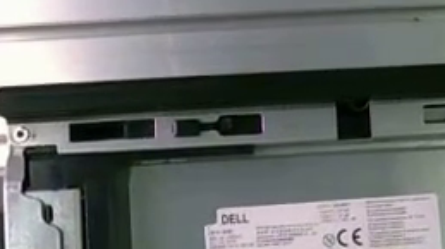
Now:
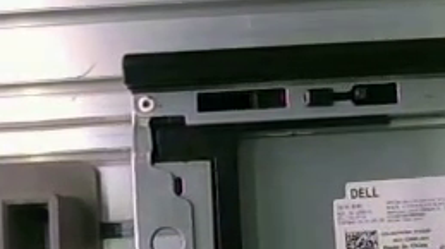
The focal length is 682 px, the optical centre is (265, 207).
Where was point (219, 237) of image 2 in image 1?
out of view
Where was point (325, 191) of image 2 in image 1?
[198, 217]
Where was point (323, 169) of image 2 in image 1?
[196, 195]
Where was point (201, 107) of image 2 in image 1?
[73, 137]
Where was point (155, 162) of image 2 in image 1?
[26, 191]
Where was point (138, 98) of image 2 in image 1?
[13, 129]
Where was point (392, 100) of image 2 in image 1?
[257, 130]
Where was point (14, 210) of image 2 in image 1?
out of view
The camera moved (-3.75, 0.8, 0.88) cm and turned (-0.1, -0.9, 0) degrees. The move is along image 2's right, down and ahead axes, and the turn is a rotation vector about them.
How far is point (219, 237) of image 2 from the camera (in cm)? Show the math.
Same point in image 1: out of view, so can't triangulate
Estimated depth ≈ 20.1 cm
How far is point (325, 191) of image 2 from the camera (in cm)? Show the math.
Same point in image 1: (198, 217)
Lens distortion: small
Corrected for the turn = (198, 217) rotated by (0.1, 0.9, 0) degrees = (209, 216)
Parallax in x = 209 - 325 = -116 px
Pixels from centre = 209 - 265 = -56 px
Depth = (focal length × move right - pixels from centre × move ahead) / parallax = (682 × (-3.75) - (-56) × 0.88) / (-116) = (-2557.5 - (-49.28)) / (-116) = -2508.22 / (-116) = 21.6 cm
